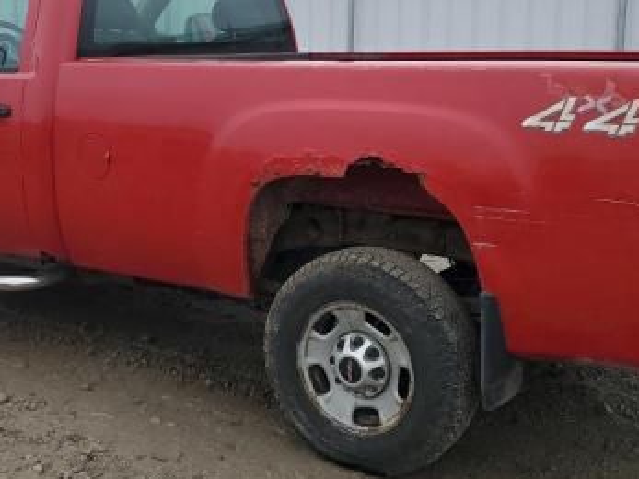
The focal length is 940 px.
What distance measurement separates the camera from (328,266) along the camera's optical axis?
344 cm

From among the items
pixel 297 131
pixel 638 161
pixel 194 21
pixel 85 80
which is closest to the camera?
pixel 638 161

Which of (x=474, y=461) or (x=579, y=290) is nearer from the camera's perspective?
(x=579, y=290)

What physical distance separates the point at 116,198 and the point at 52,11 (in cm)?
92

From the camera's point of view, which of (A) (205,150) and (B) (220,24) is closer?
(A) (205,150)

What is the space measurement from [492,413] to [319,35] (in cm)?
779

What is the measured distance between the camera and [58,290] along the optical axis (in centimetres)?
575

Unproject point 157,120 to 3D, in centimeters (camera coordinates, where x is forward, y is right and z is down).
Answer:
(372, -65, -47)

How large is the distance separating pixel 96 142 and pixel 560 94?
198 cm

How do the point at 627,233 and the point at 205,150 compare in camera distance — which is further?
the point at 205,150

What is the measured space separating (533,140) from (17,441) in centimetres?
234

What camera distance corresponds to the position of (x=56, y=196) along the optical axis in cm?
411

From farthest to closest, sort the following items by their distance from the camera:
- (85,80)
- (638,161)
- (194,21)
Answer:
1. (194,21)
2. (85,80)
3. (638,161)

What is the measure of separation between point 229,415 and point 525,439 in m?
1.24

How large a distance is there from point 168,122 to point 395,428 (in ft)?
4.78

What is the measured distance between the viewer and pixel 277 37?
17.4 ft

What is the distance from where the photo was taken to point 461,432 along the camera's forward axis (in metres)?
3.30

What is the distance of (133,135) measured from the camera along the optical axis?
3.79m

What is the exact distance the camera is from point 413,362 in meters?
3.26

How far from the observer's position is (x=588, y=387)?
174 inches

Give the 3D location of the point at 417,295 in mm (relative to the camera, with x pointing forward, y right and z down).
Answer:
(3232, 332, 191)

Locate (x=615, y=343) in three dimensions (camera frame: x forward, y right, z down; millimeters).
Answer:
(2944, 913, 319)

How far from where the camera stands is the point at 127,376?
14.6 feet
